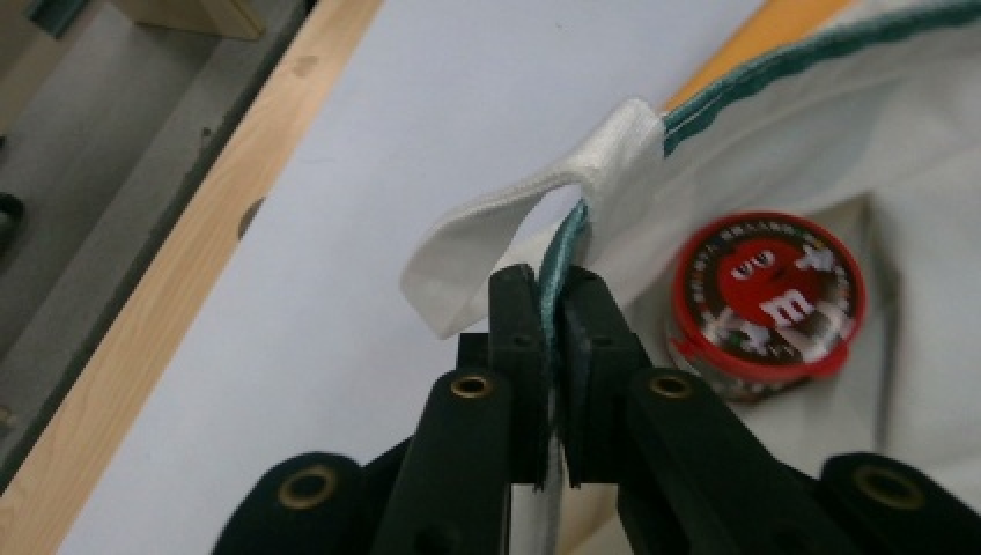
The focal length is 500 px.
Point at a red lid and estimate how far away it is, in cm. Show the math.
Position in the image: (766, 278)
Opposite edges: (769, 213), (769, 380)
Span in the image = 380 - 213 = 167 px
Actual span ≈ 6.4 cm
Depth = focal length × actual span / span in the image = 500 × 6.4 / 167 = 19.2 cm
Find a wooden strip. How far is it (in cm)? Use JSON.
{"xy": [42, 502], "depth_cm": 34.0}
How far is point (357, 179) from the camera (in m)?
0.350
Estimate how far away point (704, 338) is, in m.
0.184
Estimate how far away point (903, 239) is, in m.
0.212
